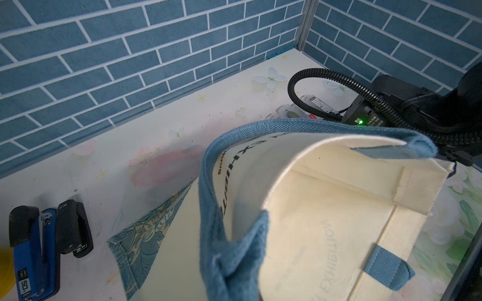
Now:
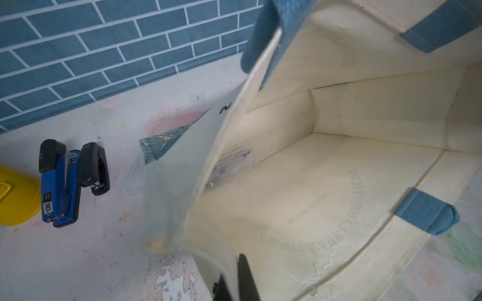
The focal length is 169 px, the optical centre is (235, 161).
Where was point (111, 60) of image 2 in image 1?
[82, 106]
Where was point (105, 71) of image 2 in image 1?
[75, 117]
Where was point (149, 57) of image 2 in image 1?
[123, 97]
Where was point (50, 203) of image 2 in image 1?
[26, 280]
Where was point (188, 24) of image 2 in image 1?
[161, 63]
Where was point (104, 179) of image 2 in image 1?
[86, 239]
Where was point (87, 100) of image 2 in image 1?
[57, 147]
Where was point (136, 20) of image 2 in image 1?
[107, 66]
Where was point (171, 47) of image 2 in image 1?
[145, 86]
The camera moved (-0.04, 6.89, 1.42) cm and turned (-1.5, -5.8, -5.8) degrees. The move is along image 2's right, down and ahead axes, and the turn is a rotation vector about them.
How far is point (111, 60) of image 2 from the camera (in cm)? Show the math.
Same point in image 1: (82, 106)
Lens distortion: small, but non-square pixels can throw off triangulation
Depth: about 44.4 cm
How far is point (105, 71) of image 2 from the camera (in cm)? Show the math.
Same point in image 1: (75, 117)
Lens distortion: small, but non-square pixels can throw off triangulation
Depth: about 45.4 cm
